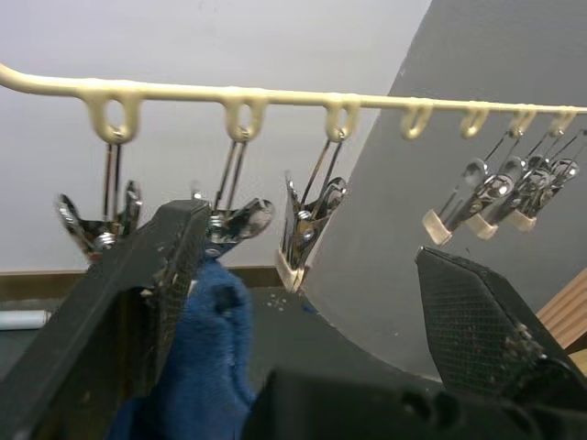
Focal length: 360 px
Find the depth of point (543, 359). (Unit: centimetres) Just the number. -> 6.2
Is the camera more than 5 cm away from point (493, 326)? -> yes
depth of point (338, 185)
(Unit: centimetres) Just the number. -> 17.5
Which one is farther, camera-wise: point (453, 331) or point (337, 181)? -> point (337, 181)
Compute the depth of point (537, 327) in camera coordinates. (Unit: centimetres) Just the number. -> 6.9
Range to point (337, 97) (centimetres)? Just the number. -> 16.9
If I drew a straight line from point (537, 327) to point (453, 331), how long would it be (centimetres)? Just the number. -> 1.9
